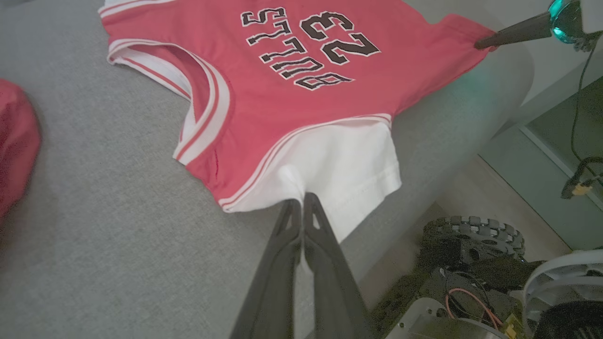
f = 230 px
1. What depth does the camera see pixel [114, 293] at?
~0.157 metres
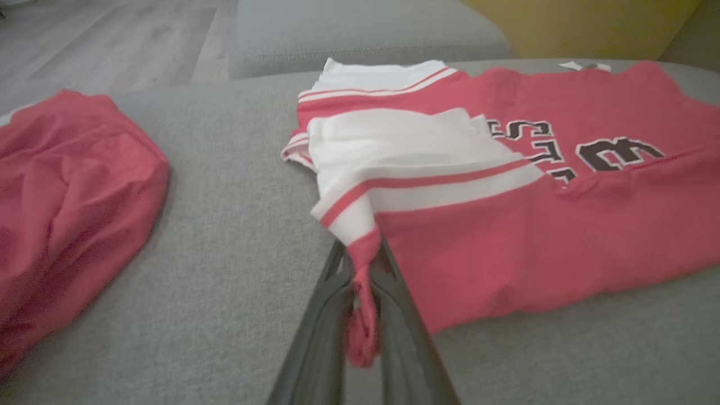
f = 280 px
2. What depth does the camera see pixel [131, 135] at?
~0.184 metres
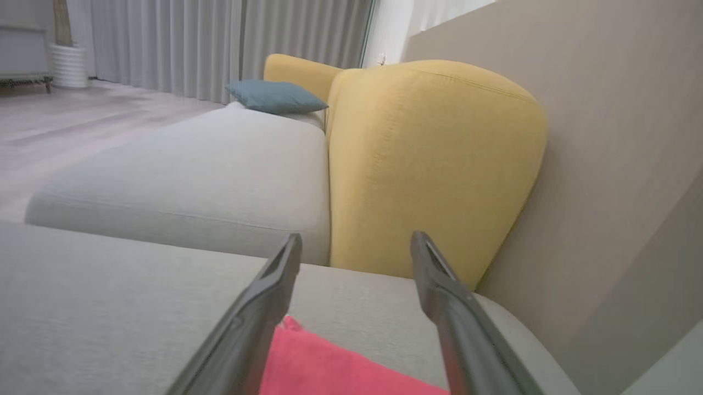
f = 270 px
3. What depth does the camera see pixel [269, 17] at?
~2.967 metres
